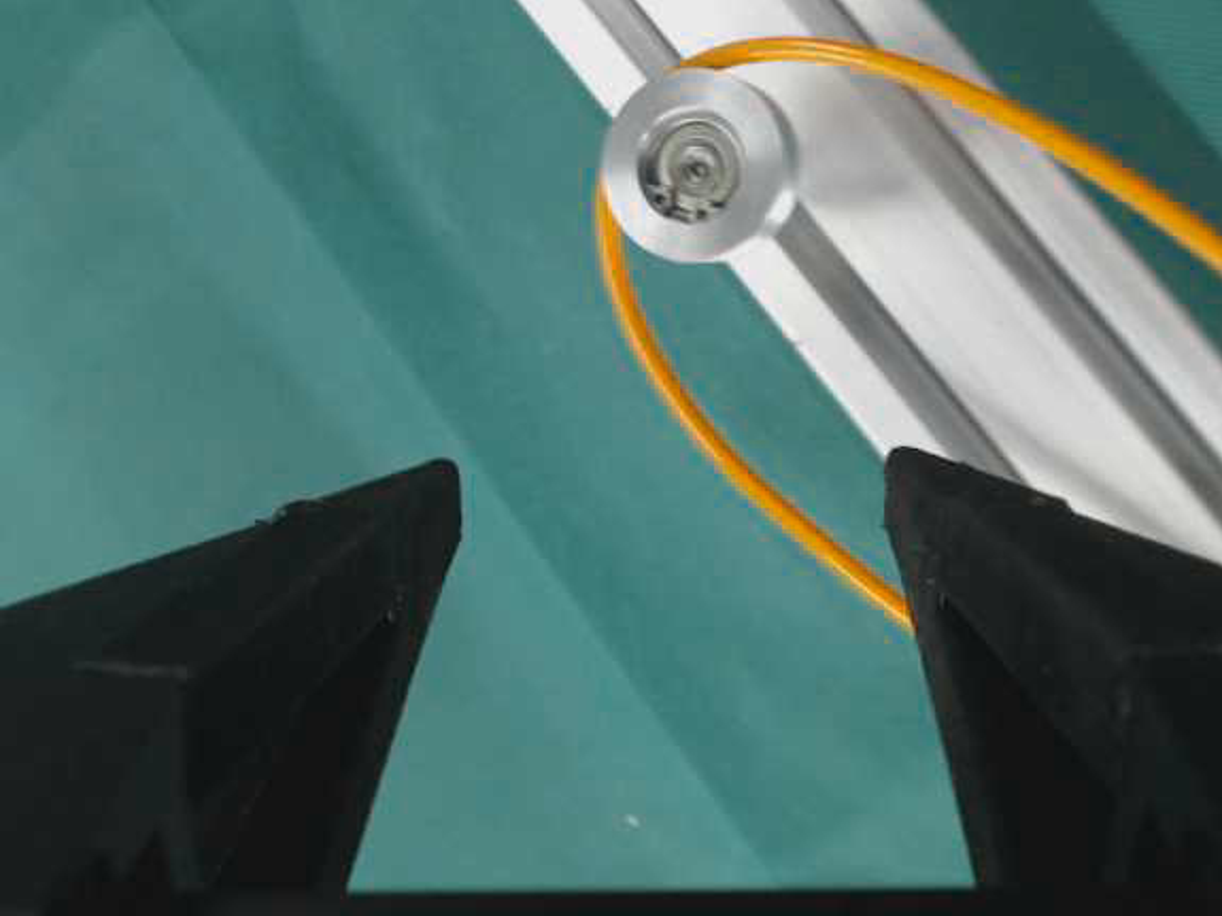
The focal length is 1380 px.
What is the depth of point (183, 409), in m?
0.357
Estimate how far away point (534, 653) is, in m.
0.331
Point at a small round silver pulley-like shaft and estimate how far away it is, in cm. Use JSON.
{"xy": [696, 171], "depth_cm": 23.6}
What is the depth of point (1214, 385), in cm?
25.7
